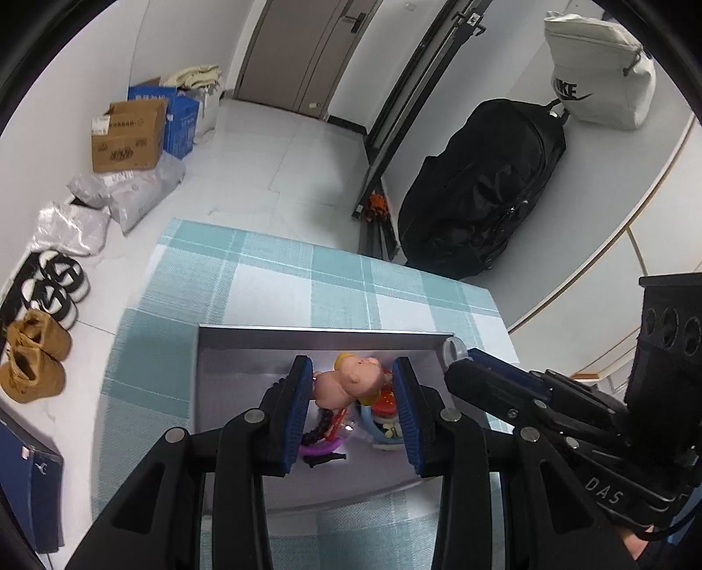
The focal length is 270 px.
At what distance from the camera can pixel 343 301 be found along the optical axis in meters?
0.264

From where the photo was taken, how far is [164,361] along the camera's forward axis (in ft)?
0.510

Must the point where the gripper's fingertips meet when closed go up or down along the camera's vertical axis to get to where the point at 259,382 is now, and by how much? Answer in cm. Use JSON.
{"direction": "down", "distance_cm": 2.5}

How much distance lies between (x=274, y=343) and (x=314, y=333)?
2.5 cm

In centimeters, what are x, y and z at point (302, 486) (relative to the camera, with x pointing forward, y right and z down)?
(14.3, -3.1, 12.2)

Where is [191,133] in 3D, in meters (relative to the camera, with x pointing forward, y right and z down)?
(0.899, -0.723, -0.756)

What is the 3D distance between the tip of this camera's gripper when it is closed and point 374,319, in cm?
13.8

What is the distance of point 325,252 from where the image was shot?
0.971 feet

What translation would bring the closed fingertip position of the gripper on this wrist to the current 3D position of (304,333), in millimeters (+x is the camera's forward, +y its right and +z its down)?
(22, -26, -15)

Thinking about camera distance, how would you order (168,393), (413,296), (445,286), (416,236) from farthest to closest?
1. (416,236)
2. (445,286)
3. (413,296)
4. (168,393)

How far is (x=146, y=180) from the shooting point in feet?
2.110

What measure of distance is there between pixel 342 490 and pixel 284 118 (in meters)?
2.247

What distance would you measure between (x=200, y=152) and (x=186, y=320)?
1.291 m

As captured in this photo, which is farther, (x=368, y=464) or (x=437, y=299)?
(x=437, y=299)

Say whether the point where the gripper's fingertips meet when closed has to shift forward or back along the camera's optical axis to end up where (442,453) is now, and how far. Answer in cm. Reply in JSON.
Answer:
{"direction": "back", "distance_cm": 6.4}

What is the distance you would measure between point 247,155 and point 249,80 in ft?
3.960

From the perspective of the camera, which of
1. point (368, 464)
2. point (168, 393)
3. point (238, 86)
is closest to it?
point (168, 393)

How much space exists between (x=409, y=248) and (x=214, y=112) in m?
1.293

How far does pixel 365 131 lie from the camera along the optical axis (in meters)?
2.066

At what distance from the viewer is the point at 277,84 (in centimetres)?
166.0

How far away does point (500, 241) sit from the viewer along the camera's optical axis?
0.464 meters

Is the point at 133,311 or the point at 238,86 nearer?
the point at 133,311

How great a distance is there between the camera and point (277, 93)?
172.6 centimetres

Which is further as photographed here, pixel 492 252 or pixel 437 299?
pixel 492 252

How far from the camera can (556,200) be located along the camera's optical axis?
0.385 meters

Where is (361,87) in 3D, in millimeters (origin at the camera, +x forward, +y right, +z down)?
(1737, 92, -1756)

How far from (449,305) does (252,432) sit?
0.302 m
